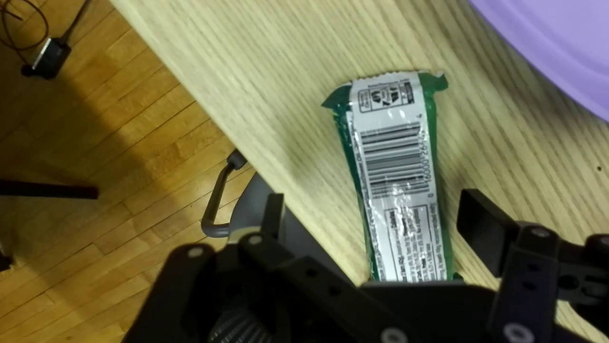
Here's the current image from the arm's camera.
Input: Could you check which is nearer to the camera, the point at (171,112) or the point at (389,224)?
A. the point at (171,112) B. the point at (389,224)
Output: B
Input: Could you check which is nearer to the camera, the point at (587,168) or the point at (218,160)?
A. the point at (587,168) B. the point at (218,160)
Output: A
Input: Could you check which is nearer to the camera, the point at (515,290) or the point at (46,127)?
A. the point at (515,290) B. the point at (46,127)
Output: A
